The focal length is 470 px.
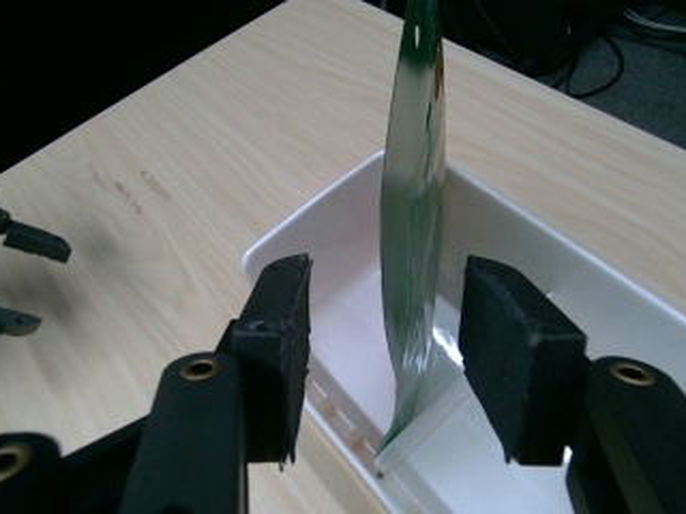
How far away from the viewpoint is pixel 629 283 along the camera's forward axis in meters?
0.209

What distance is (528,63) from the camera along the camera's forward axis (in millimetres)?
1384

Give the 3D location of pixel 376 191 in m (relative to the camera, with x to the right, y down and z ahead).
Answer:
(0.021, -0.041, 0.291)

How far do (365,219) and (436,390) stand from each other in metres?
0.115

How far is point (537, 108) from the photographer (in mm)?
404

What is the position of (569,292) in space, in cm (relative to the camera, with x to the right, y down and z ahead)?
(11.7, 1.8, 24.0)

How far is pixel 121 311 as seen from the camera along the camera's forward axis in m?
0.353

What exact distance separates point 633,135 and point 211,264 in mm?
352

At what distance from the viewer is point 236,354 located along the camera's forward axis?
71mm

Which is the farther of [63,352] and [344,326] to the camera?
[63,352]

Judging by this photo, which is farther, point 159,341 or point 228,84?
point 228,84

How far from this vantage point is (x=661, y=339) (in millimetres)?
211

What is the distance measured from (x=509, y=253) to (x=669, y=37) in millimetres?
1630

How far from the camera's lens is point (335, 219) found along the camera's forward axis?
0.281 m

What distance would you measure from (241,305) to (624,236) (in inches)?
10.90

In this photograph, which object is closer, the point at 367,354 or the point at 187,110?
the point at 367,354

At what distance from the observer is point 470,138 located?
1.298ft

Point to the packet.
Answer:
(416, 215)
